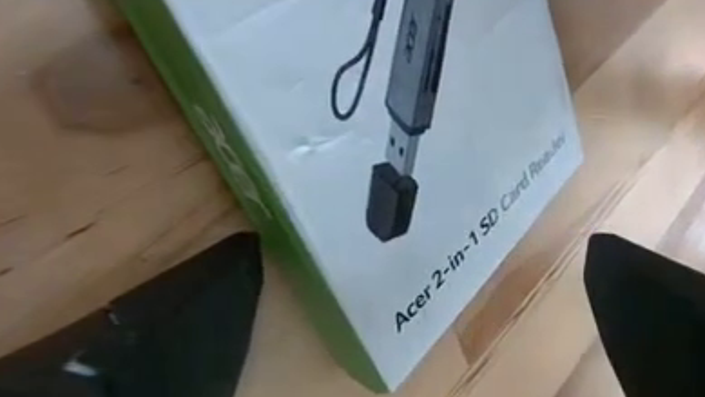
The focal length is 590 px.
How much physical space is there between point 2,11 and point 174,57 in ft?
0.077

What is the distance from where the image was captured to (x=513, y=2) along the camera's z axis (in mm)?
122

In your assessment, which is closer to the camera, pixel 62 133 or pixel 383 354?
pixel 62 133

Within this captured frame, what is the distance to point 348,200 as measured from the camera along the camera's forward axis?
0.332ft

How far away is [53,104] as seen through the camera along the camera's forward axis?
8.8 centimetres

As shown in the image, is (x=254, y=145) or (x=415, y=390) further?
(x=415, y=390)

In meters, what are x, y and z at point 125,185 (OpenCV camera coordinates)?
(-0.036, -0.002, 0.096)

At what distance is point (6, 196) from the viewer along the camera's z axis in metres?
0.086

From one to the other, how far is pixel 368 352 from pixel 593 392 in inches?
5.47

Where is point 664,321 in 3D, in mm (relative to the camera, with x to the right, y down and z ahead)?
(45, 18, 83)

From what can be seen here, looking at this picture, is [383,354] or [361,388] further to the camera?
[361,388]

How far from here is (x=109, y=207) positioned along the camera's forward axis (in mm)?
95

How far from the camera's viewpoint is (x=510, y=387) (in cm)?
17.7

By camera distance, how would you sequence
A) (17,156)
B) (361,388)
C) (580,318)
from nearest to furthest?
(17,156) → (361,388) → (580,318)

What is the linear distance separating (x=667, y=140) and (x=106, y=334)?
217mm

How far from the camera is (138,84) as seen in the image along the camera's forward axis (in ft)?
0.311

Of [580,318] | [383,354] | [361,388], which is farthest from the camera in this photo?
[580,318]

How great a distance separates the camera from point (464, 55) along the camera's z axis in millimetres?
114

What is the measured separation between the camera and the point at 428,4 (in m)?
0.105

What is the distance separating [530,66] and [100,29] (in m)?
0.088

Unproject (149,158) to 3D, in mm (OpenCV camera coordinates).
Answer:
(-33, -7, 98)

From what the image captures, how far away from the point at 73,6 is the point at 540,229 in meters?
0.136

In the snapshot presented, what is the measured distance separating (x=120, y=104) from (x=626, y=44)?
16.5cm
